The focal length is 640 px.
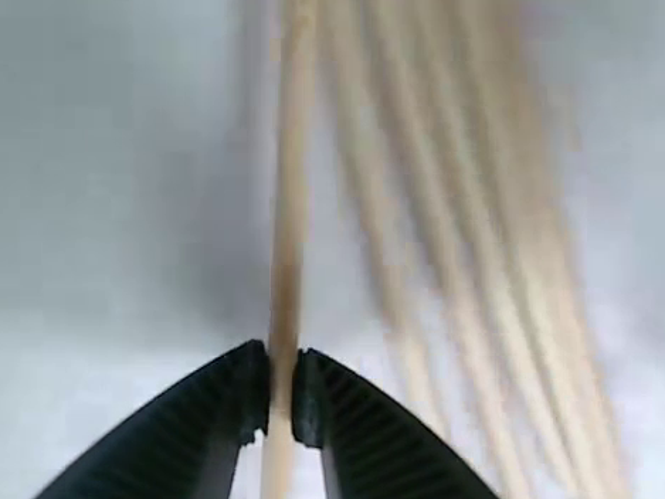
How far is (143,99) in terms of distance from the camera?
0.381 feet

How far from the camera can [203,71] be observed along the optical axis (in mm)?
118

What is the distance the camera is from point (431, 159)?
132 mm

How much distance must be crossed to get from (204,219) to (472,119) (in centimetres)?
5.8

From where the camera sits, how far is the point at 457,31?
12.6 centimetres

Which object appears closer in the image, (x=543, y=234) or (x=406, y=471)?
(x=406, y=471)

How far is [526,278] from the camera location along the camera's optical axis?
0.143m

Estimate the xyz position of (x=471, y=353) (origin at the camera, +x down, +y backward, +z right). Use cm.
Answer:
(2.4, -14.6, 3.2)

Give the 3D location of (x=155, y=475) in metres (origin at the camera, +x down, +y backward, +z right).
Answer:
(0.033, -0.092, -0.026)

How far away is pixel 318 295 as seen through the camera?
0.136 meters

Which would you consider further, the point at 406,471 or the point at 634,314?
the point at 634,314

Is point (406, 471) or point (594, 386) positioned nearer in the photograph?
point (406, 471)

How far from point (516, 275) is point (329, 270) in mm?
42

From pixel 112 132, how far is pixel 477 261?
0.079 m

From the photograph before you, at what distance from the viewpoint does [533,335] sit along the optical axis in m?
0.147

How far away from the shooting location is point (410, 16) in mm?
124

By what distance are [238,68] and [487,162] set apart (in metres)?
0.054

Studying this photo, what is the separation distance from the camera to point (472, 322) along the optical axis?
14.4 cm

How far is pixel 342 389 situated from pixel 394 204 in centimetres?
4.1

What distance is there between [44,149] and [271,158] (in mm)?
42

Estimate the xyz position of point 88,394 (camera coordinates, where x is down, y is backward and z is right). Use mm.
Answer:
(31, -133, -52)
